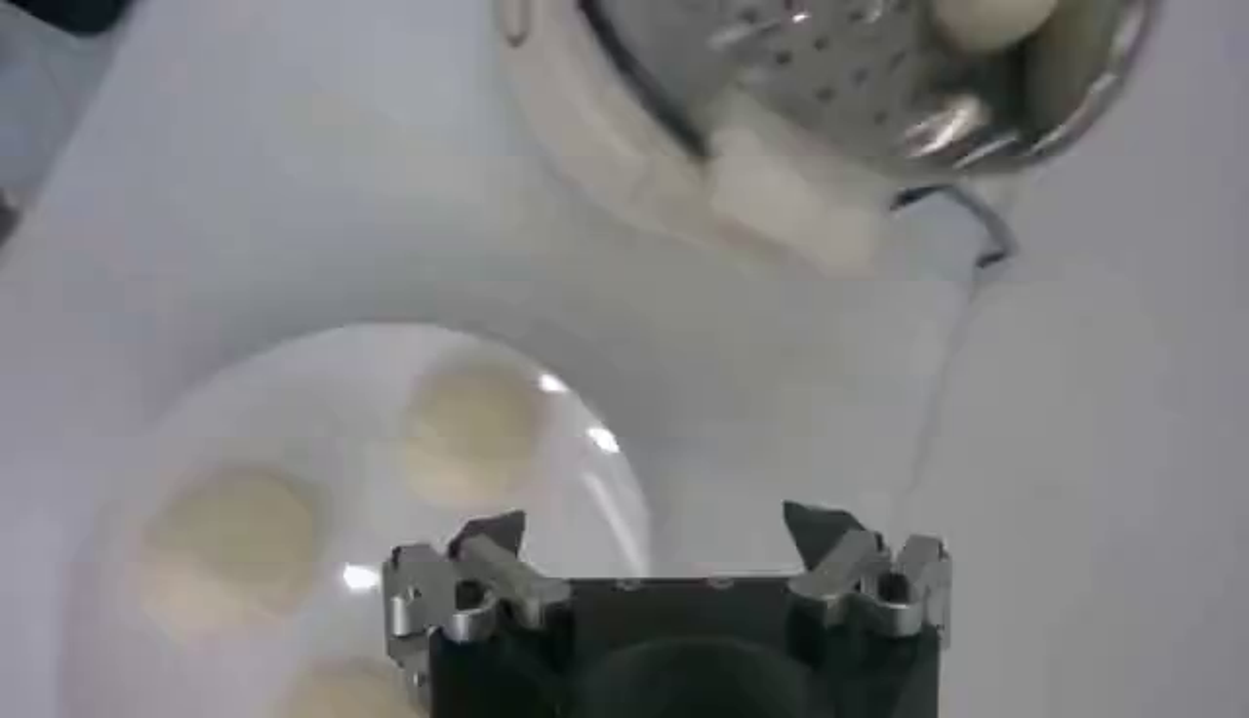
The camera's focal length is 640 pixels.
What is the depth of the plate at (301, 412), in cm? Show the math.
Physical size ≈ 19.5 cm
Edge pixels: (258, 358), (383, 676)
Size in the image = √((383 - 258)² + (676 - 358)²) = 342 px
Depth = focal length × physical size / size in the image = 640 × 19.5 / 342 = 36.5 cm
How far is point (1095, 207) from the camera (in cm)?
58.3
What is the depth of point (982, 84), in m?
0.34
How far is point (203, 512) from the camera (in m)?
0.33
